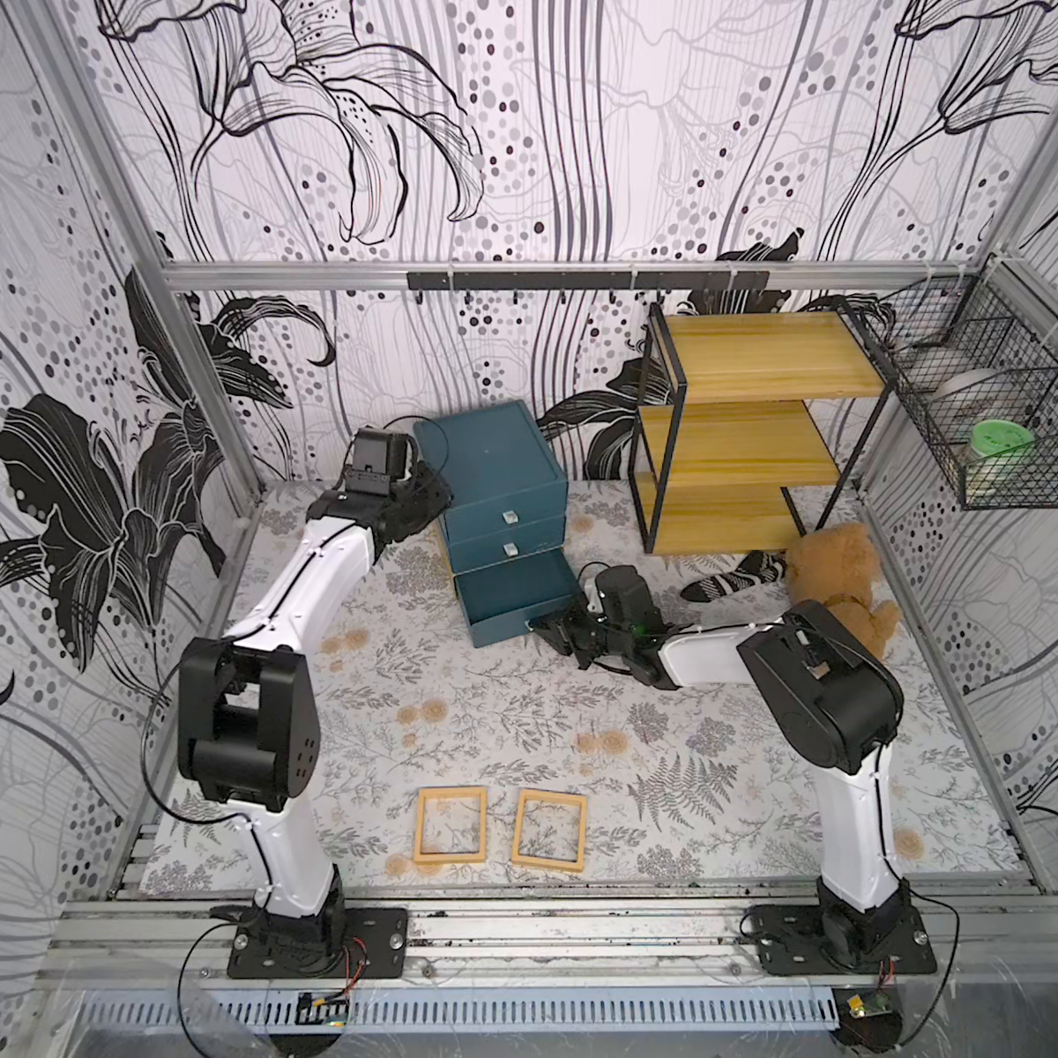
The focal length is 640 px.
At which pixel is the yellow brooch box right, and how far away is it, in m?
(551, 827), 0.840 m
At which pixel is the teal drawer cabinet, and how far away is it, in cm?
(502, 491), 92.4 cm
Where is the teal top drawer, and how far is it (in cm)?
(511, 510), 93.8 cm
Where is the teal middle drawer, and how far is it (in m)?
(475, 552), 0.975 m
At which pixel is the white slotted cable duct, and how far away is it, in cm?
(100, 1011), 72.0 cm
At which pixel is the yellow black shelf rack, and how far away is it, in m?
(749, 428), 1.082 m
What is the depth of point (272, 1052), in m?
0.688
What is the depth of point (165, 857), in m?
0.822
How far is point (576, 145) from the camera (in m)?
0.829
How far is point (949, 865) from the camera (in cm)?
80.4
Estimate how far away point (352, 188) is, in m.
0.858
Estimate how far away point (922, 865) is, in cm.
80.3
